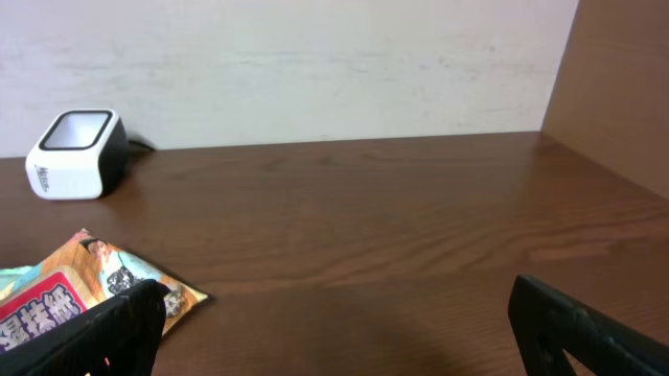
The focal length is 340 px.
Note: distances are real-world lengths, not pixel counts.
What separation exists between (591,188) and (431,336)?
0.379 meters

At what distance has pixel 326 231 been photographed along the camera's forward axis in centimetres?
39.1

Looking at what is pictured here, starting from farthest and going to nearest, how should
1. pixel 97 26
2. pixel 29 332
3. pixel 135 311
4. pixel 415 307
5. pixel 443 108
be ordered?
pixel 443 108
pixel 97 26
pixel 415 307
pixel 29 332
pixel 135 311

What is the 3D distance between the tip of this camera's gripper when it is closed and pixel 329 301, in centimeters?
22.1

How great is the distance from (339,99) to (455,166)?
21.6 centimetres

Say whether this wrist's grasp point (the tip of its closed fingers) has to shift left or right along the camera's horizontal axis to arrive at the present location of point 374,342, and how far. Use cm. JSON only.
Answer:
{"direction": "right", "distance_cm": 3.5}

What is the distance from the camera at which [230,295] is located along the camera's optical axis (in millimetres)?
309

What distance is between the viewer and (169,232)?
385 millimetres

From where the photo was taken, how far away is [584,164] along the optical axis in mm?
550

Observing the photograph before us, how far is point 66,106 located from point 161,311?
56.4 cm

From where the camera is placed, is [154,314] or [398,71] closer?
[154,314]

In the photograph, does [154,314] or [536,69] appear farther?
[536,69]

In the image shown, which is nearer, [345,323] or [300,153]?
[345,323]

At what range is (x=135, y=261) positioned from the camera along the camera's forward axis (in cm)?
27.2

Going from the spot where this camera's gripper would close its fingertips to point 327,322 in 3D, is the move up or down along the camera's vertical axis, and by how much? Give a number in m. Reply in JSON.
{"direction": "down", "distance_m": 0.080}

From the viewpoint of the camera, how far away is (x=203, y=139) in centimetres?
56.0

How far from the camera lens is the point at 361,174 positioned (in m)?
0.506

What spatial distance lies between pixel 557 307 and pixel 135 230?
415 mm

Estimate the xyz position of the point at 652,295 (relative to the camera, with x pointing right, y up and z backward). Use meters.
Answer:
(0.300, -0.101, -0.314)

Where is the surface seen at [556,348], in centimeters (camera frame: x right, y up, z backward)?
(5.4, -3.9, -8.1)

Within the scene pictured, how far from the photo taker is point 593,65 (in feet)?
1.790

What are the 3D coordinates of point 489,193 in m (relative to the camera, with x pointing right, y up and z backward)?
(0.219, -0.010, -0.468)

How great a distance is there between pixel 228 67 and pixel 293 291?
0.358 metres

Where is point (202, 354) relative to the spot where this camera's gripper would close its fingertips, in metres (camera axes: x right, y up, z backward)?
(-0.099, -0.094, -0.164)

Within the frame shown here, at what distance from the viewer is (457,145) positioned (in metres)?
0.603

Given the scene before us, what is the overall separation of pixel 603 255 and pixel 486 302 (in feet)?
0.543

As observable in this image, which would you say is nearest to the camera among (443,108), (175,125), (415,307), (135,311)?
(135,311)
